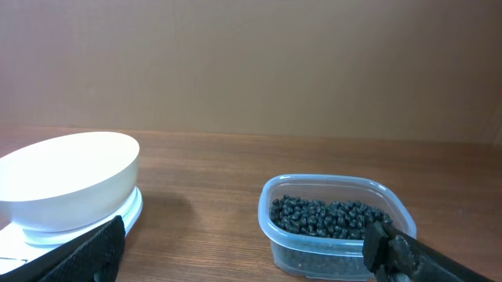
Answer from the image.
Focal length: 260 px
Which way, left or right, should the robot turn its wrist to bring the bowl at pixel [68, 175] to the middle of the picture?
left
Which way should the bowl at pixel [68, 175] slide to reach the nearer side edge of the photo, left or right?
left
